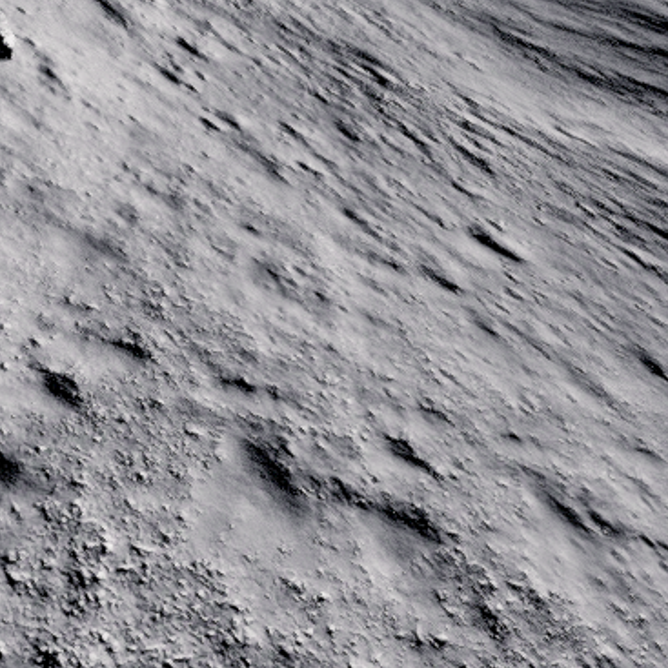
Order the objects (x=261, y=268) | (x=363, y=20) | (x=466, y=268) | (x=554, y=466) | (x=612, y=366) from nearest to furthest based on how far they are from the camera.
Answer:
(x=554, y=466), (x=261, y=268), (x=612, y=366), (x=466, y=268), (x=363, y=20)

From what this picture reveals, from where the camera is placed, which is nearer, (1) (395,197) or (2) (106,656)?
(2) (106,656)

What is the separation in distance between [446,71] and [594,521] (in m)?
25.6

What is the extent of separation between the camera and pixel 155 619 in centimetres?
490

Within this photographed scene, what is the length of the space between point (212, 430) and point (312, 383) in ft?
5.79

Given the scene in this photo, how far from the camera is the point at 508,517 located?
23.6 feet

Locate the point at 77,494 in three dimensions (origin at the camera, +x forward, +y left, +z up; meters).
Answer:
(5.65, 2.44, -1.57)

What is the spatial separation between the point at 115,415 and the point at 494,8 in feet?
168

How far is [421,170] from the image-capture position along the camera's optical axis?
16.8m

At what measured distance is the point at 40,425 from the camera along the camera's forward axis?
6.16 m

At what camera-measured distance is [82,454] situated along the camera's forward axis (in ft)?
19.8

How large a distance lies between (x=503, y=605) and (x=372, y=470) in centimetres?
224

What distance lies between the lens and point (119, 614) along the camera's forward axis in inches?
191

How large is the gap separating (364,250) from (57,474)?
24.8 ft

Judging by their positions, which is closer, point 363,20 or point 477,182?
point 477,182

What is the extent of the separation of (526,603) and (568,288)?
9300 millimetres

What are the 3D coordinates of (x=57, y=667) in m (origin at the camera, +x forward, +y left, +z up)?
(4.40, 2.16, -2.62)

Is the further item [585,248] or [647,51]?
[647,51]

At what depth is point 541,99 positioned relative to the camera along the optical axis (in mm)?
30573

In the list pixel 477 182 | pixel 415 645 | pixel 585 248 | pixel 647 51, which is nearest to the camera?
pixel 415 645

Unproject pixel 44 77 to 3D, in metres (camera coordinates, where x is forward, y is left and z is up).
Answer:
(12.52, 5.38, 4.67)

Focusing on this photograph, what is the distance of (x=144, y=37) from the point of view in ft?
54.7

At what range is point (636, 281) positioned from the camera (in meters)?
15.4
